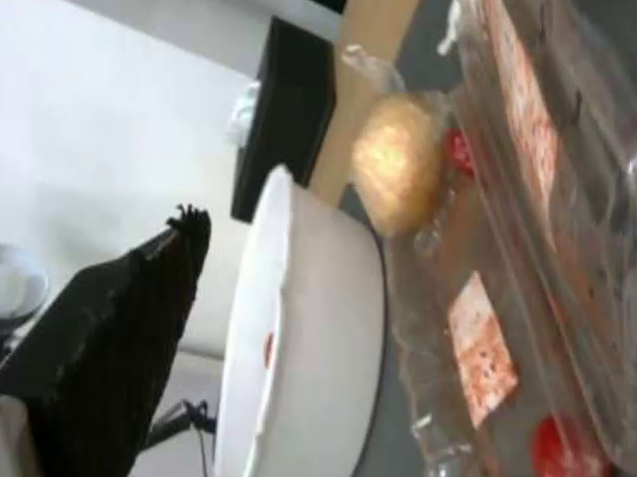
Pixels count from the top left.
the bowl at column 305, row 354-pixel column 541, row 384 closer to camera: Pixel column 541, row 384
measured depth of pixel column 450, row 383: 10.6in
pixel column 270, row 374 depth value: 13.6in
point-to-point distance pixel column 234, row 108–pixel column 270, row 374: 18.6in
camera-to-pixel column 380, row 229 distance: 14.6in
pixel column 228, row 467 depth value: 19.2in
